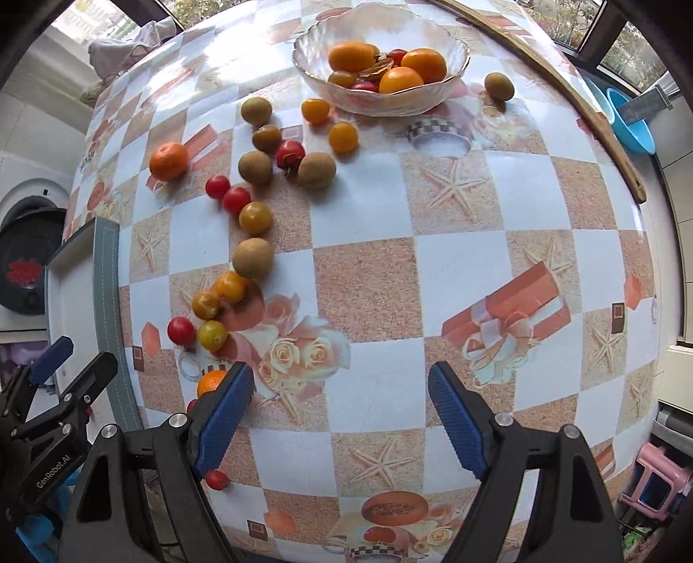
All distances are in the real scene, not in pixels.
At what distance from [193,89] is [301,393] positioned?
1.125ft

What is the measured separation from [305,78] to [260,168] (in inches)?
2.93

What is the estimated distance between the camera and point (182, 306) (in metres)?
0.193

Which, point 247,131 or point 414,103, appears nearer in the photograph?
point 414,103

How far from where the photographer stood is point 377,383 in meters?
0.165

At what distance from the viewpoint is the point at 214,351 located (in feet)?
0.574

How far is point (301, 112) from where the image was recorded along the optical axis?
168 mm

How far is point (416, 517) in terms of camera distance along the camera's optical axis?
0.502ft

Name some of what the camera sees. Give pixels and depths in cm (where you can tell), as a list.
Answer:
- glass bowl (381,93)
- pink stool (658,481)
- blue basin (633,126)
- fruit trail (212,303): 17.3 cm

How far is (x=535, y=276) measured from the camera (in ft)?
0.484

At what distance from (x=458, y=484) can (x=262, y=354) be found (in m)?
0.180

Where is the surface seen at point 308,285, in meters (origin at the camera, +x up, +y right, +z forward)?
(0.007, -0.021, 0.175)

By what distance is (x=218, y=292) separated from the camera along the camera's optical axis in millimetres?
168

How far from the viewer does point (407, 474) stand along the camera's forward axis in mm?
159

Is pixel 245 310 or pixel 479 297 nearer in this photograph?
pixel 479 297

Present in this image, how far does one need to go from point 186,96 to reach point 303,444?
376 millimetres

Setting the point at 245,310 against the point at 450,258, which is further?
the point at 245,310

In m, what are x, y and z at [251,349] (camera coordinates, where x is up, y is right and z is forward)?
(-0.038, -0.063, 0.181)
